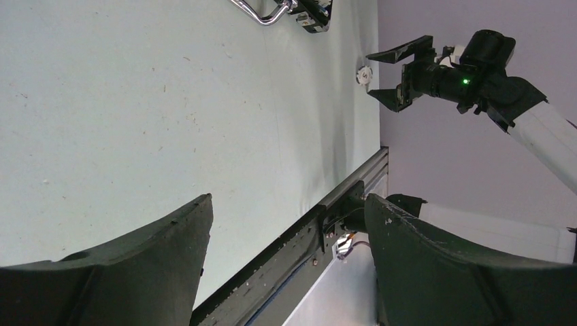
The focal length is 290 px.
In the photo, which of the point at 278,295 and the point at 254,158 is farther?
the point at 278,295

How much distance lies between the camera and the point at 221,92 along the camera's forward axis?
0.993 ft

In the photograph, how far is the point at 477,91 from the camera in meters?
0.469

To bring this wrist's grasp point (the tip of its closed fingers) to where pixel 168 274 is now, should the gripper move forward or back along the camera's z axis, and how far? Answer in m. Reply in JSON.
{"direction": "back", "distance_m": 0.054}

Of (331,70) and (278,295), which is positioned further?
(331,70)

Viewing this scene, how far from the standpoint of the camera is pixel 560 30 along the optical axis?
0.551 meters

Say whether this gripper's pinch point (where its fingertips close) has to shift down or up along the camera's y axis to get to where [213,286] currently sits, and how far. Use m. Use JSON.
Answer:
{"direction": "down", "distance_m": 0.116}

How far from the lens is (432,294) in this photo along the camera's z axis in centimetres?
7.8

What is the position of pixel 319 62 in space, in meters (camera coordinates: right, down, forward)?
(0.046, -0.161, 0.467)

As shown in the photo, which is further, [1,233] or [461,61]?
[461,61]

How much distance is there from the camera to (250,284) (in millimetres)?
369

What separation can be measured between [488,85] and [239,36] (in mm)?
394

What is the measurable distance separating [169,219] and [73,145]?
14.1 centimetres

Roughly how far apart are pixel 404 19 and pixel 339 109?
1.073ft

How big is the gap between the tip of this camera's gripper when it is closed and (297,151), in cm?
29.0

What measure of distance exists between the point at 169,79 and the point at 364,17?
0.496 meters

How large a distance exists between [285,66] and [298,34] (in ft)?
0.190

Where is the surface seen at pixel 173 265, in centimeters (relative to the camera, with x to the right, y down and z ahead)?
(-4.0, 3.5, 9.9)

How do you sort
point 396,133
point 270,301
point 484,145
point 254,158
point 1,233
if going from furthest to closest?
point 396,133, point 484,145, point 270,301, point 254,158, point 1,233

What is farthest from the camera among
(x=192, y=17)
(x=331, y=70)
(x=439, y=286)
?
(x=331, y=70)

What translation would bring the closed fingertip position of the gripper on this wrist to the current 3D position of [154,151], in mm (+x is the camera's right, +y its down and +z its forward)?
(-114, -29, 98)

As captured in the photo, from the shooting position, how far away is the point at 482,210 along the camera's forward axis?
74.0cm

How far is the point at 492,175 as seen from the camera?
698mm

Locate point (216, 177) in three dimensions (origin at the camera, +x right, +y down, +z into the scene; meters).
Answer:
(-0.078, 0.015, 0.309)

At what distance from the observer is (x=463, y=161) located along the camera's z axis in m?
0.725

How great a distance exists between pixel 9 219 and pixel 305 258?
38.0 centimetres

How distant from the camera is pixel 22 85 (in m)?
0.173
